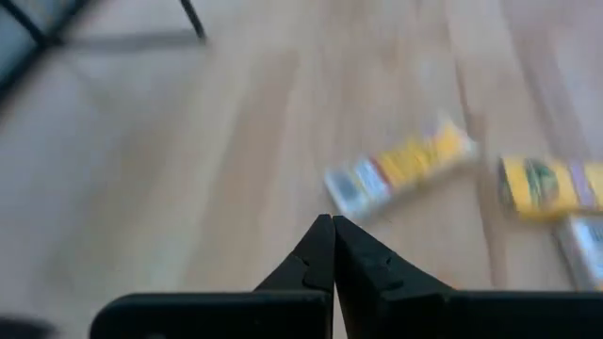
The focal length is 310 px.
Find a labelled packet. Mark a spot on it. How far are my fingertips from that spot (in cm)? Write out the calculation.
Where the fingertips would meet: pixel (332, 226), depth ≈ 11.0 cm
Labelled packet: pixel (365, 183), depth ≈ 19.0 cm
Forward = object depth − fingertip depth = 19.0 − 11.0 = 8.0 cm
Right of the fingertips ≈ 2.8 cm
Down from the fingertips ≈ -1.3 cm
Distance = √(forward² + right² + down²) = √(8.0² + 2.8² + (-1.3)²) = 8.6 cm
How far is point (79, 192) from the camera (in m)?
0.257
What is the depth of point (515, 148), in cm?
20.6
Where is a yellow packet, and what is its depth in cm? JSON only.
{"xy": [551, 188], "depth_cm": 16.6}
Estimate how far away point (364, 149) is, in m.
0.229
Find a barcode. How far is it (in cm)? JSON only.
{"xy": [349, 191], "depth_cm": 18.9}
